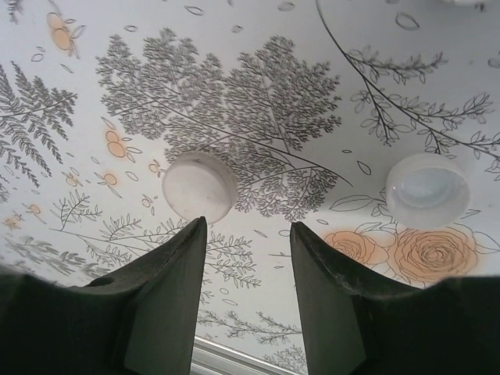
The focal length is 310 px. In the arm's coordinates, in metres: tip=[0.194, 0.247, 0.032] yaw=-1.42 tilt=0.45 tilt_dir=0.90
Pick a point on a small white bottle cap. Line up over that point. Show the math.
Small white bottle cap: at (198, 187)
Spot straight below the gripper: (260, 202)
Gap right in the image ≈ -0.033 m
Gap up in the image ≈ 0.007 m
Image right, in the arm's axes = (cos(yaw), sin(yaw)) = (cos(-1.42), sin(-1.42)) = (0.150, -0.989)
Image up, in the arm's axes = (-sin(yaw), cos(yaw)) = (0.989, 0.150)
Move = gap right * image right + gap up * image up = -0.033 * (0.150, -0.989) + 0.007 * (0.989, 0.150) = (0.002, 0.034) m
Target = tip + move = (0.194, 0.247) + (0.002, 0.034) = (0.196, 0.281) m
Length of the move = sqrt(0.002^2 + 0.034^2) = 0.034 m
Already lined up (within 0.02 m)? 0.034 >= 0.02, so no
